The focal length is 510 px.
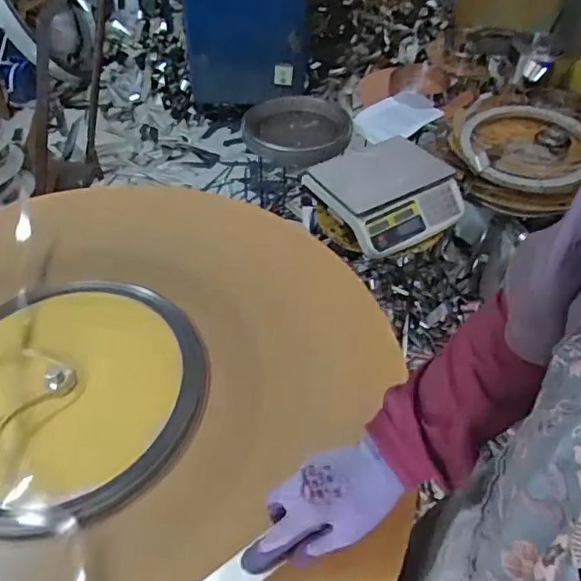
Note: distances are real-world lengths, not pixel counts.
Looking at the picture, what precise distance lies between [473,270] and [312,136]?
70.7cm

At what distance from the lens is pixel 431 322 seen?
166.7 centimetres

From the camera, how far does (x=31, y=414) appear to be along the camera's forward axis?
1.870ft

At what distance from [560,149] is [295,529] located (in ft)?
4.551

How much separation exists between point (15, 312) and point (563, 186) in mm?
1356

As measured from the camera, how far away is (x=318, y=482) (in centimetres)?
44.6

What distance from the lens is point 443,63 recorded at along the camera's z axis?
219.8 cm

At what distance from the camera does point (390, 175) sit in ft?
4.639

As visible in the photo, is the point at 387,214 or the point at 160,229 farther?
the point at 387,214

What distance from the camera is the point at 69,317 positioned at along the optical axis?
66.4 cm

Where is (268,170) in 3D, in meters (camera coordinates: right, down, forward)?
(-0.101, -0.536, 2.260)

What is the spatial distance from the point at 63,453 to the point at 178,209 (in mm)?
393

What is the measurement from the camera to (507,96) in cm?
170.8

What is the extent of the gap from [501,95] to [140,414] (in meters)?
1.648

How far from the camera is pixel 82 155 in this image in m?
2.399

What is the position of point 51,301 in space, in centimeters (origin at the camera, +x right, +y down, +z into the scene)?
(-32.1, 1.4, 67.1)

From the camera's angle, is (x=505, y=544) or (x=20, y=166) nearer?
(x=505, y=544)

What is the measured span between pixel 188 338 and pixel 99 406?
5.49 inches

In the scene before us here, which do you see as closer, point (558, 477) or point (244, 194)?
point (558, 477)

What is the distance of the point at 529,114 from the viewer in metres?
1.604

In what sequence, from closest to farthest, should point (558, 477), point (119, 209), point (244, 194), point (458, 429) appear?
point (558, 477) → point (458, 429) → point (119, 209) → point (244, 194)

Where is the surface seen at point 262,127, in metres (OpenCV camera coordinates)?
(-0.096, -0.545, 1.693)

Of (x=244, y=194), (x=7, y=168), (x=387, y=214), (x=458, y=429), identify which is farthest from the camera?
(x=244, y=194)
